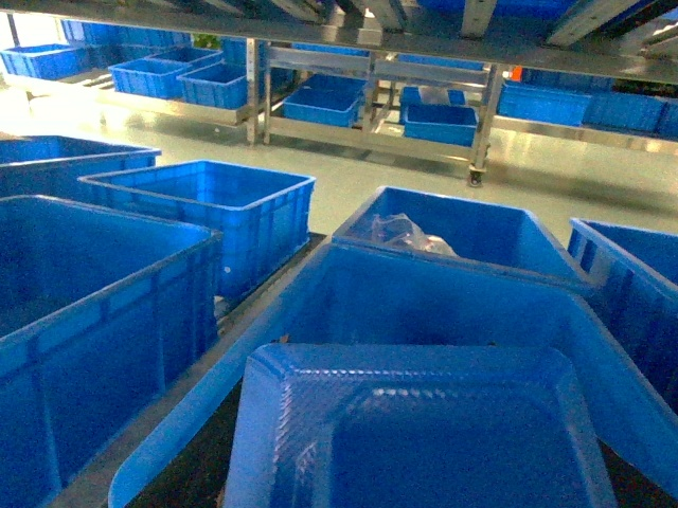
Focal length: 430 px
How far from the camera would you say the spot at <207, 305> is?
The spot at <207, 305> sits about 55.3 cm away.
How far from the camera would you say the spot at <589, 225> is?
The spot at <589, 225> sits about 92.1 cm away.
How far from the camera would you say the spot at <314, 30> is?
The spot at <314, 30> sits about 84.6 cm away.
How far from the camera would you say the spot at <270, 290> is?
The spot at <270, 290> sits about 79.4 cm away.
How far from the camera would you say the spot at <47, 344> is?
The spot at <47, 344> sits about 31.6 cm away.
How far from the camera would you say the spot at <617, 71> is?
The spot at <617, 71> sits about 74.8 cm away.
